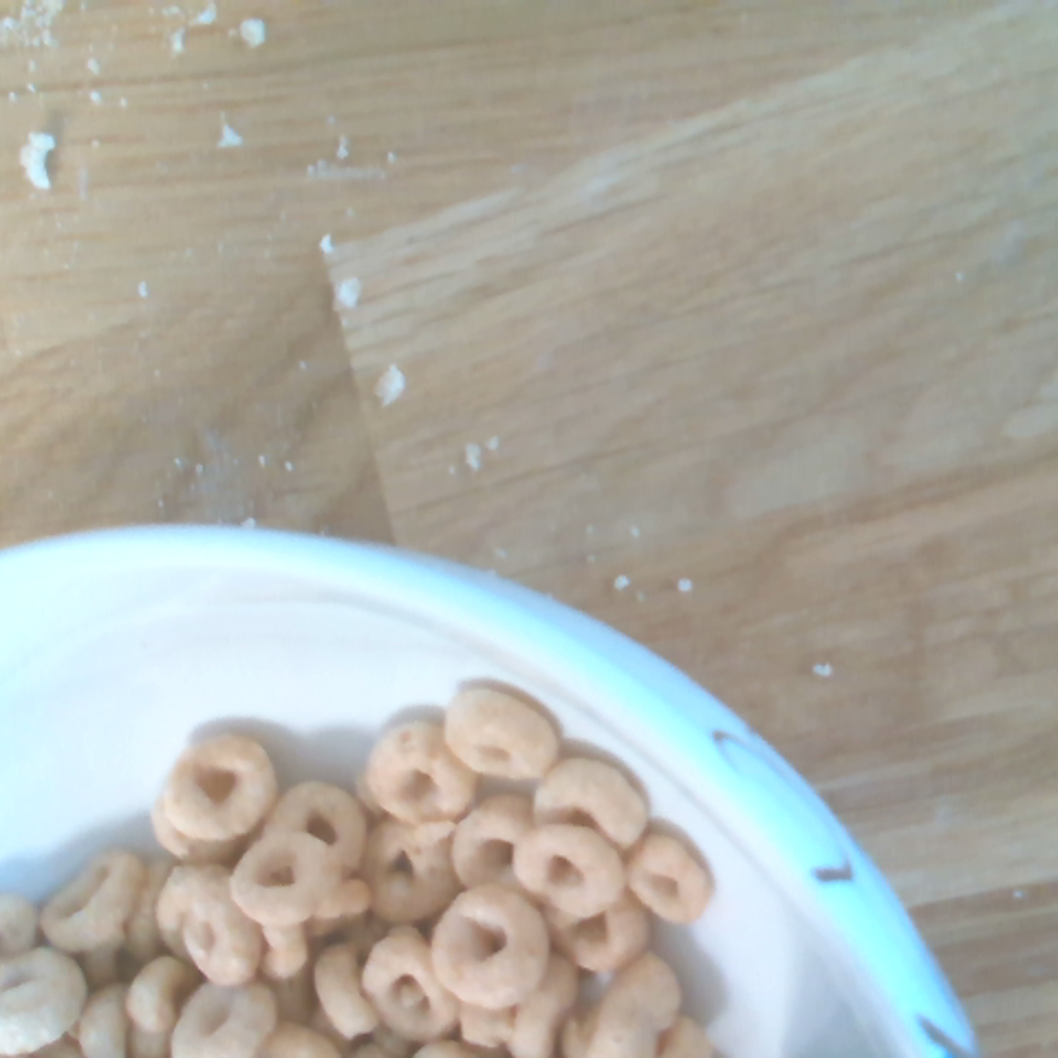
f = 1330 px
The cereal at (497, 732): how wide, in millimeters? 14 millimeters
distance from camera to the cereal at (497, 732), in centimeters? 15.3 centimeters
